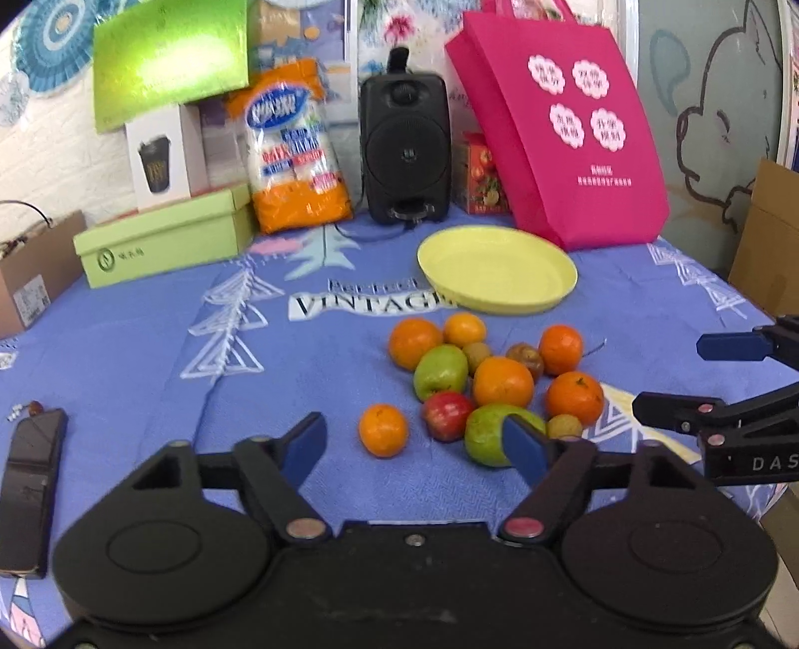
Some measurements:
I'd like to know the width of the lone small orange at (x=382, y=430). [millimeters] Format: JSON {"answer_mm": 31}
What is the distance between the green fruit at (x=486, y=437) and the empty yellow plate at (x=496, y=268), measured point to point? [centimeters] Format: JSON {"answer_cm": 27.2}
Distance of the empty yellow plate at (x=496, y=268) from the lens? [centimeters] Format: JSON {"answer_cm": 43.4}
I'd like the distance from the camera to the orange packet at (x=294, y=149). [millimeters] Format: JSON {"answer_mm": 488}
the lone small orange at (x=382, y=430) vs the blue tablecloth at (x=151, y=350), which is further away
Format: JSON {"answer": "blue tablecloth"}
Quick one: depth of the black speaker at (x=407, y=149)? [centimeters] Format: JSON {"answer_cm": 48.2}
